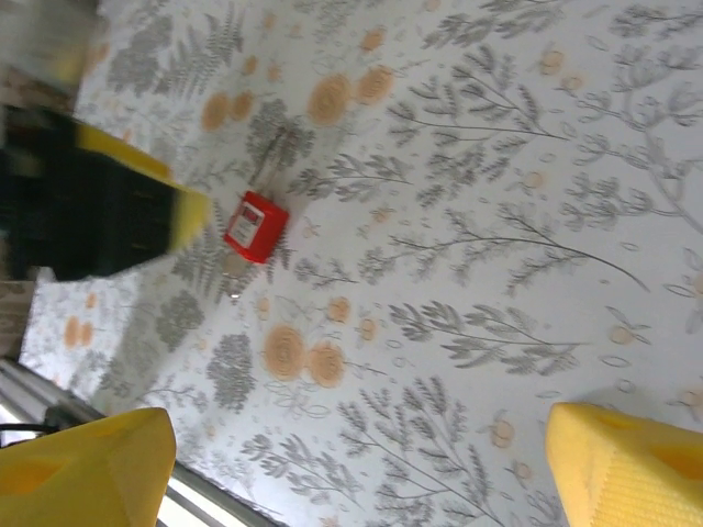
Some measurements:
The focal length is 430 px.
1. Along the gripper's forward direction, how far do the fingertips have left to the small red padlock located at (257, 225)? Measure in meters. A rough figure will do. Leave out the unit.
0.24
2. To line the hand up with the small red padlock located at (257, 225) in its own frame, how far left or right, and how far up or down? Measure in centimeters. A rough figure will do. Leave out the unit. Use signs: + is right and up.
[-7, -4]
